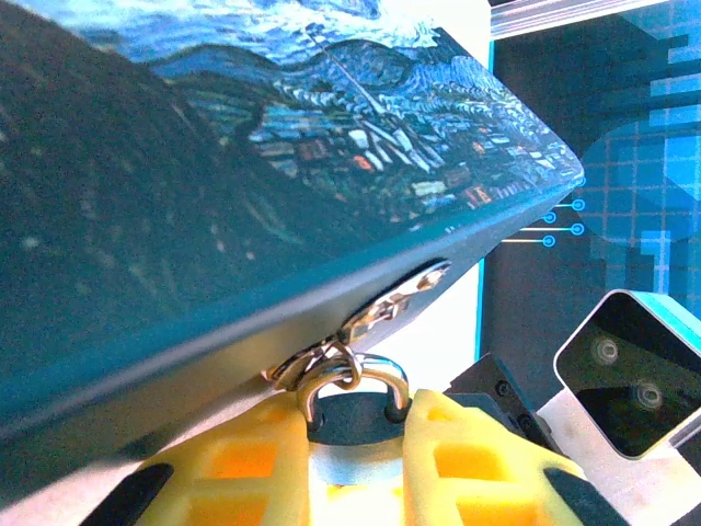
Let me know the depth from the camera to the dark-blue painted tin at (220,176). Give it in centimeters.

Roughly 5.3 cm from the viewpoint.

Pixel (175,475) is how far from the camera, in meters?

About 0.060 m from the camera.

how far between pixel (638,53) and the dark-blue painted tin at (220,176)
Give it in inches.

Best guess: 30.1 in.

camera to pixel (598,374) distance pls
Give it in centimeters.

Pixel (598,374) sits about 14.5 cm away.

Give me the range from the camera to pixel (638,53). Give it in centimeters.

Roughly 61.1 cm.

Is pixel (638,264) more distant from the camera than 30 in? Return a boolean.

False

